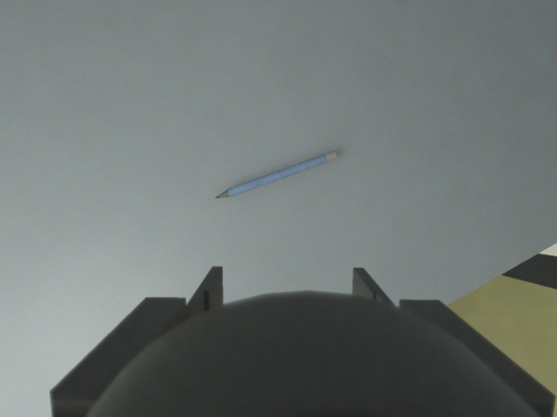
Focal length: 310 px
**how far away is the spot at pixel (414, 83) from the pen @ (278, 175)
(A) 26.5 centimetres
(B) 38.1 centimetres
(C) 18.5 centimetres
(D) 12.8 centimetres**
(C)

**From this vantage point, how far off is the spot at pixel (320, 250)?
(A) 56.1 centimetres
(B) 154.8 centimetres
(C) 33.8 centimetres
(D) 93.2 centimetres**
(C)

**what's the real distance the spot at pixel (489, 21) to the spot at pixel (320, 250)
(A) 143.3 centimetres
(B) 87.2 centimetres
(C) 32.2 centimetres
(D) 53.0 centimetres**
(C)

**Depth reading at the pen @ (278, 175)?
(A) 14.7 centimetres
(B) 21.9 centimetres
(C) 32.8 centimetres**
(C)

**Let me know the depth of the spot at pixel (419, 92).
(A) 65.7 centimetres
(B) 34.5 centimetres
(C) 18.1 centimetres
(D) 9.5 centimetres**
(B)

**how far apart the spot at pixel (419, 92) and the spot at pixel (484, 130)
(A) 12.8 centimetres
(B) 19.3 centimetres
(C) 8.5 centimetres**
(C)

